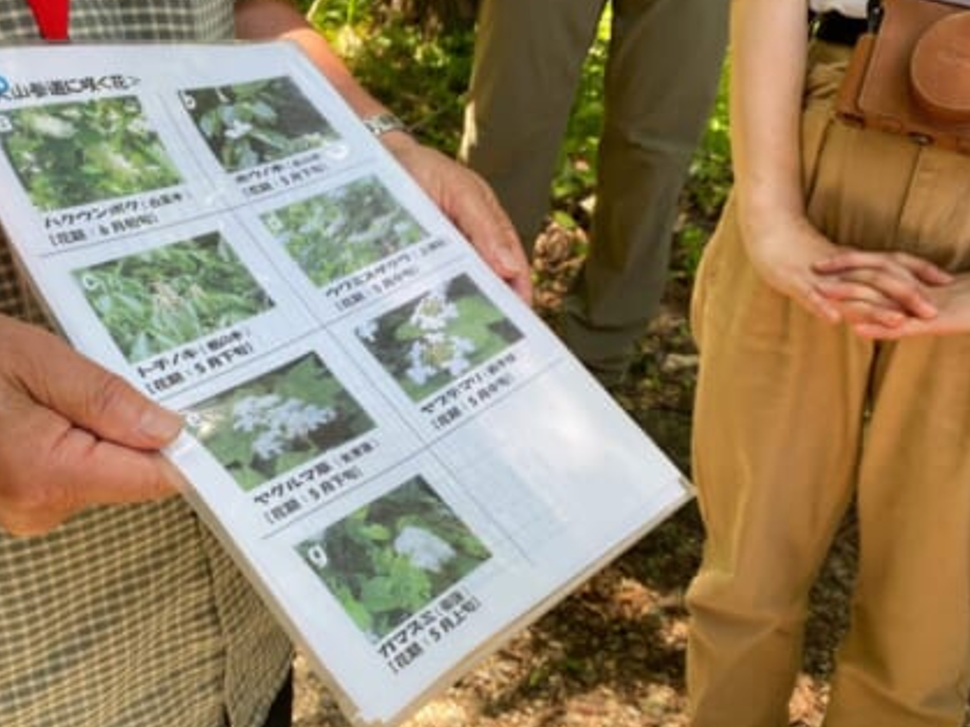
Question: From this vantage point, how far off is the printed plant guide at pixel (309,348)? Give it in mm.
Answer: 624 mm

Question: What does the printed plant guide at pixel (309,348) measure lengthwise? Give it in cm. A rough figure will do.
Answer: 28 cm

